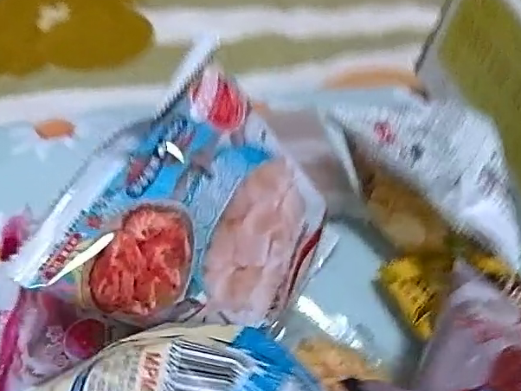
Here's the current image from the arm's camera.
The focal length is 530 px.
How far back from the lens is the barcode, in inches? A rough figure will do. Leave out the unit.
6
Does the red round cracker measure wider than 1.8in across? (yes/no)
No
